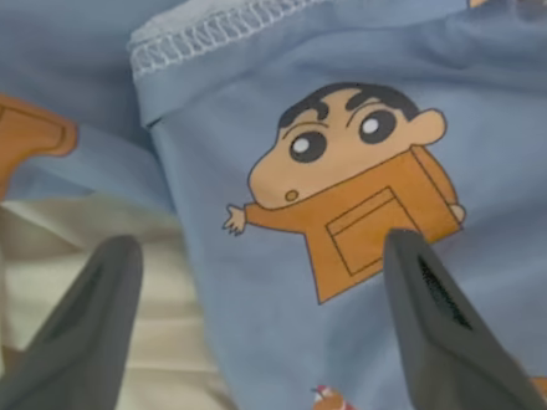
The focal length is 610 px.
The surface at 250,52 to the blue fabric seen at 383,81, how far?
approximately 2.8 centimetres
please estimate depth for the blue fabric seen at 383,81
approximately 12.6 centimetres
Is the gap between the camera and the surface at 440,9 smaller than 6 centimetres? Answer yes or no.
no
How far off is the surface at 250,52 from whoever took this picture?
approximately 12.3 centimetres
